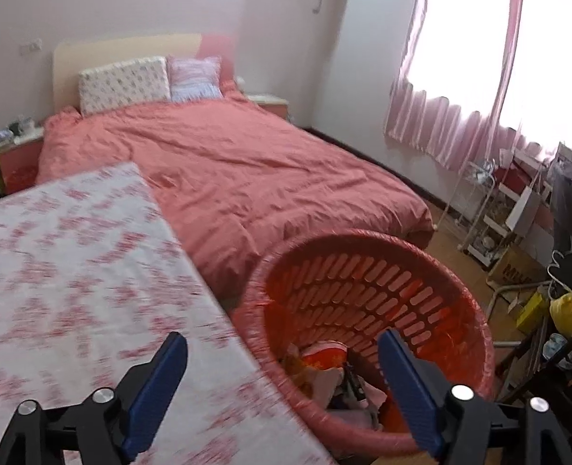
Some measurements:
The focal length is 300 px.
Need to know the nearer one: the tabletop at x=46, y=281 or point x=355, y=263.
Looks like the tabletop at x=46, y=281.
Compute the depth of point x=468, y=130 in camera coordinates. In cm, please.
It's about 186.4 cm away.
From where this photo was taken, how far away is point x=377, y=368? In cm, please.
I'd estimate 44.3 cm.
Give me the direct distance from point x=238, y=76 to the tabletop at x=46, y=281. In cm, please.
Roughly 270.2 cm.
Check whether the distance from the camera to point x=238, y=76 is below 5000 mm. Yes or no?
yes
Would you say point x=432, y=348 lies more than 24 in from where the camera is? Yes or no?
no
